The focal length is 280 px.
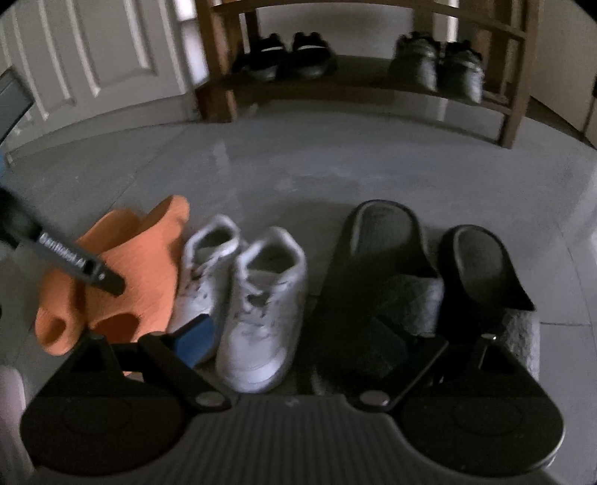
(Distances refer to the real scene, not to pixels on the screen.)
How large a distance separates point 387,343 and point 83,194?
2.241 feet

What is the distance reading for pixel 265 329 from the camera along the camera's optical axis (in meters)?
0.23

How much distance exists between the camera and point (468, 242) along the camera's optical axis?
10.89 inches

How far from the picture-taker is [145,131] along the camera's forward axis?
658 mm

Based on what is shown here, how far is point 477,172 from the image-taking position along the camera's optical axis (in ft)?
1.36

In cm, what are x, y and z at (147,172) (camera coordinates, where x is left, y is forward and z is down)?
(31.4, 50.3, -16.5)

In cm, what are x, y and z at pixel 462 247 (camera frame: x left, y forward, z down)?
(-18.6, 27.4, -0.5)

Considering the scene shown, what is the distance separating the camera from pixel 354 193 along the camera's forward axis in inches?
15.79

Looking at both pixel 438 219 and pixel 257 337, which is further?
pixel 438 219

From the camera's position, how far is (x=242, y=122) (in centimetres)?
59.7

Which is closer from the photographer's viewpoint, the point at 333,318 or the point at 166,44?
the point at 333,318

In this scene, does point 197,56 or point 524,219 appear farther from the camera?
point 197,56

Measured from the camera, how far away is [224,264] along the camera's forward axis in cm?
26.3

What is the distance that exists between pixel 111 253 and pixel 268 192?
0.25m

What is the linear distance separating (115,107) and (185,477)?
0.88 m

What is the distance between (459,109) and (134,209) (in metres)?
0.81

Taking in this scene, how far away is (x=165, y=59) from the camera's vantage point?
470 mm

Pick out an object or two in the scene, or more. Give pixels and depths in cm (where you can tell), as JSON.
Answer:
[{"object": "white sneakers", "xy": [258, 299]}, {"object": "white panelled door", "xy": [93, 56]}, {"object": "wooden shoe rack", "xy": [358, 82], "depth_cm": 47.1}, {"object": "orange slides", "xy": [146, 274]}]
